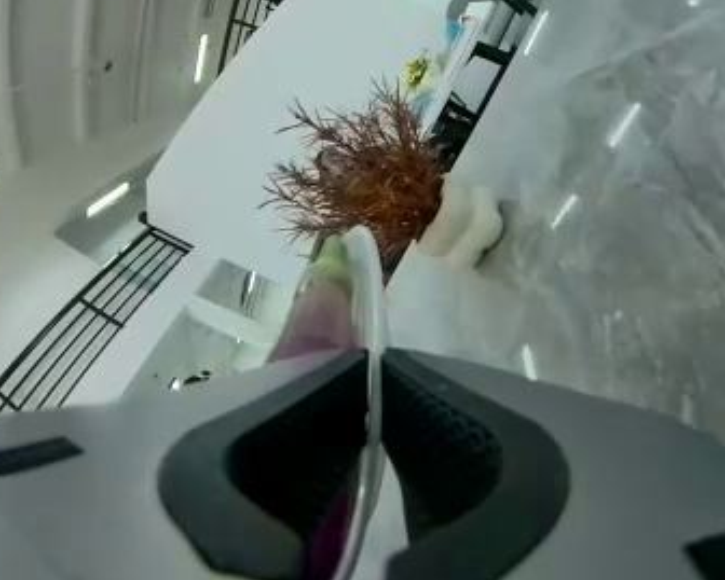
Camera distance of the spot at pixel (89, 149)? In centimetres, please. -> It's about 482.6 cm away.
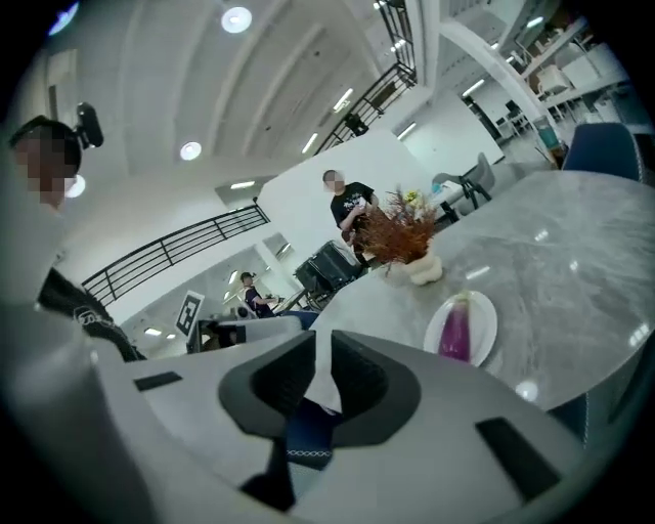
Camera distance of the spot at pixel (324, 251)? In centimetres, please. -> It's about 354.4 cm away.
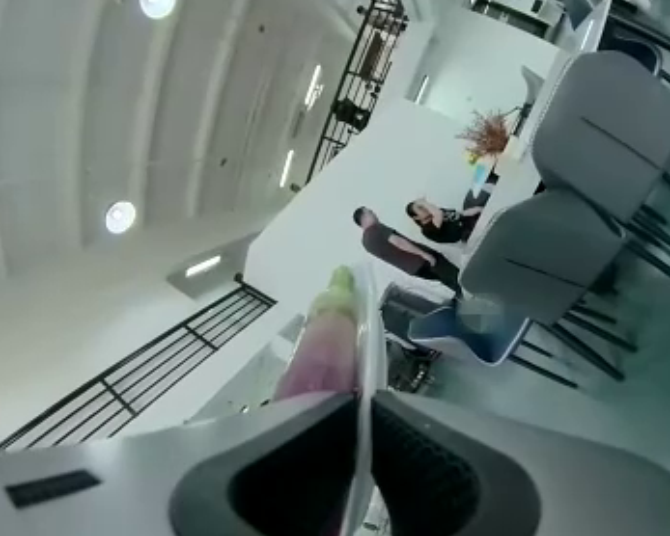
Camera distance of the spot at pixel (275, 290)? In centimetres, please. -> It's about 558.0 cm away.
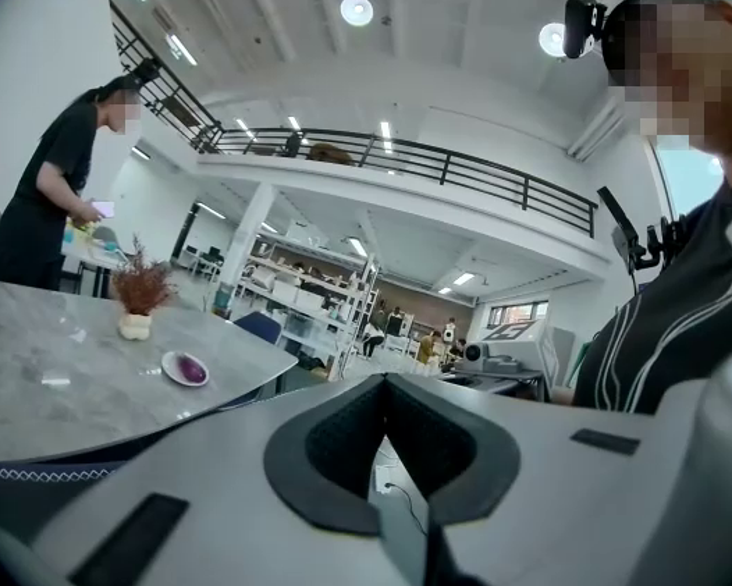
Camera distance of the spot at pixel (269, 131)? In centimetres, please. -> It's about 360.9 cm away.
